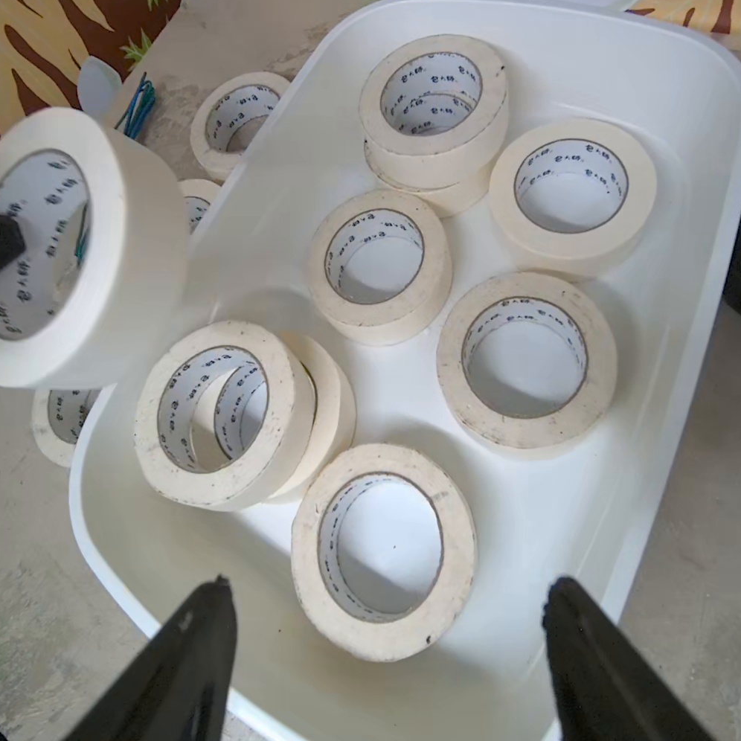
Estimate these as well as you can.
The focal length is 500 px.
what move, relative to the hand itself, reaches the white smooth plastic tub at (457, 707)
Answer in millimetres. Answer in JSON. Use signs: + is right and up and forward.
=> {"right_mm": 41, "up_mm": -221, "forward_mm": 102}
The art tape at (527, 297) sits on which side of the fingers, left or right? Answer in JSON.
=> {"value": "right"}
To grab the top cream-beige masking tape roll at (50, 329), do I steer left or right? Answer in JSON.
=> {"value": "left"}
